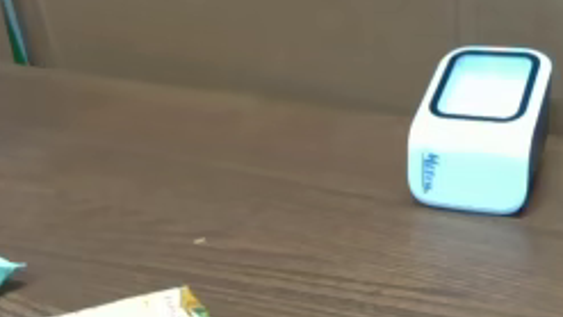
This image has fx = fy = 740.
If the white barcode scanner slid sideways at a constant speed, which way, right or left, would get it out of the photo later?
left

If x were measured leftward from the right edge, which of the white barcode scanner and the image centre would have the higher x, the centre or the object?
the centre

